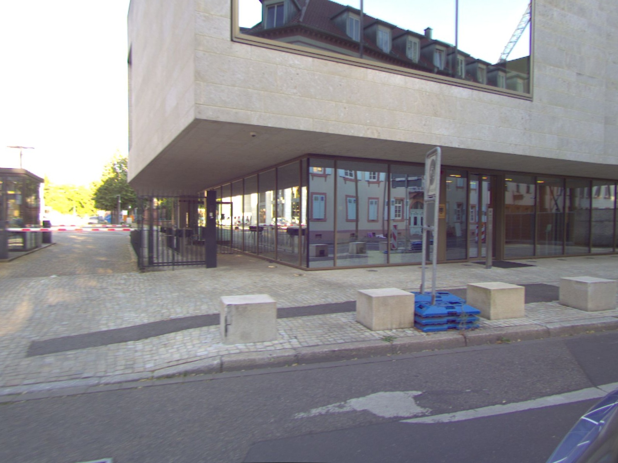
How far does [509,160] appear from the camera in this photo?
1168 cm

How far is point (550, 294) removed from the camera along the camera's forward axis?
7662 millimetres

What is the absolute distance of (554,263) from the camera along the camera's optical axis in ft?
40.3

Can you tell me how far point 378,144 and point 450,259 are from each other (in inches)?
193

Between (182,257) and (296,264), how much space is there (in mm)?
4567

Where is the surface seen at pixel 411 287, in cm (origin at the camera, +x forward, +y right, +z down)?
(792, 207, 109)

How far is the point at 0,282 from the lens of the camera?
811cm

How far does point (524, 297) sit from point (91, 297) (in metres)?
7.97

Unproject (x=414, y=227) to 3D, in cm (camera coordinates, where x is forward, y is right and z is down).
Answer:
(3339, 895, -30)

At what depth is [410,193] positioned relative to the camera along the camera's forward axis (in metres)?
32.3

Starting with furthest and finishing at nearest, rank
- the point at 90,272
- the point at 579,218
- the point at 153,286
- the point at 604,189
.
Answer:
the point at 604,189 > the point at 579,218 > the point at 90,272 > the point at 153,286

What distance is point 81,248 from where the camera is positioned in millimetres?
16757

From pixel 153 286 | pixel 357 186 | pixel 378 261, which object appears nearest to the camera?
pixel 153 286

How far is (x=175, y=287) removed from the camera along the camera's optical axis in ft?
25.6

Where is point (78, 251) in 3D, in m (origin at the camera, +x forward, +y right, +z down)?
(14.97, -9.32, 0.79)

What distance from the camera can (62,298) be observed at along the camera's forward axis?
6717mm

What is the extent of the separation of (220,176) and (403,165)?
7.46m

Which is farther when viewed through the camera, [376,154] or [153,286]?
[376,154]

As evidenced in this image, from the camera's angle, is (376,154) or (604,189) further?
(604,189)

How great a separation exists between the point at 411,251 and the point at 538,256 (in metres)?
4.68

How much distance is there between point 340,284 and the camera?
8.11 meters

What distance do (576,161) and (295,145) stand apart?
8873mm

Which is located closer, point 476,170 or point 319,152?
point 319,152
